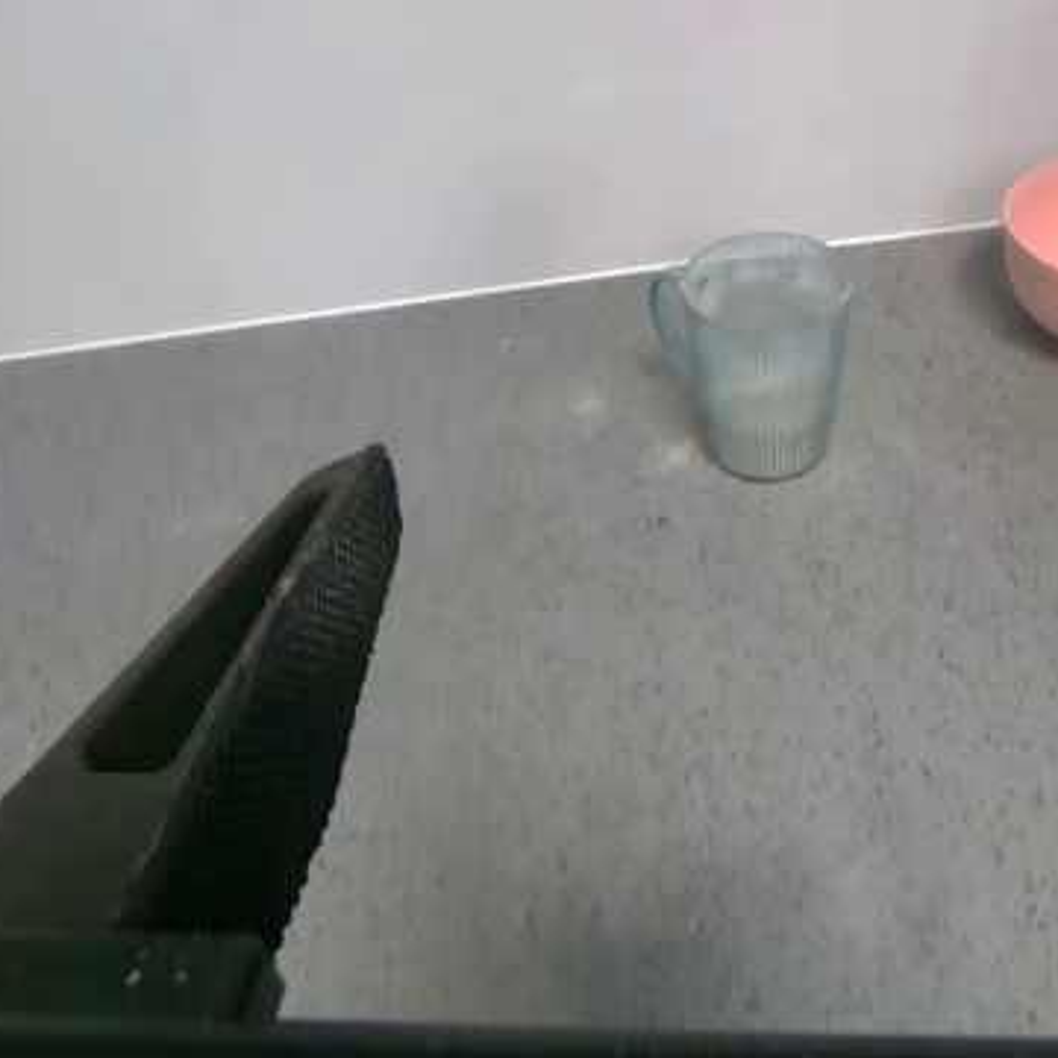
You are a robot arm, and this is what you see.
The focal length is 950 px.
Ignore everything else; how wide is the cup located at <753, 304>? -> approximately 0.084 m
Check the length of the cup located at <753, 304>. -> approximately 0.125 m
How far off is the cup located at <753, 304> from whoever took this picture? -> approximately 0.497 m
